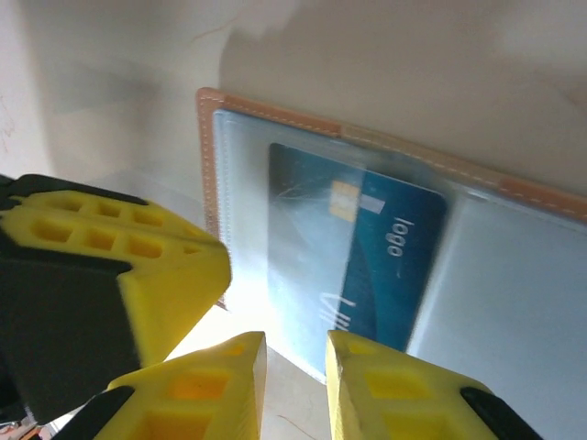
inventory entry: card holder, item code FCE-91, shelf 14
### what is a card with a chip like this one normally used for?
paying for things

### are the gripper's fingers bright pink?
no, they're yellow and black.

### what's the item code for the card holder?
the item code is FCE-91.

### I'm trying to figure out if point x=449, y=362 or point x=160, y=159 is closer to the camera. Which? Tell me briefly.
The closer one is point x=449, y=362.

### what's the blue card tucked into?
a clear plastic sleeve

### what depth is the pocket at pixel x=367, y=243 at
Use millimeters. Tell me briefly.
104 mm or so.

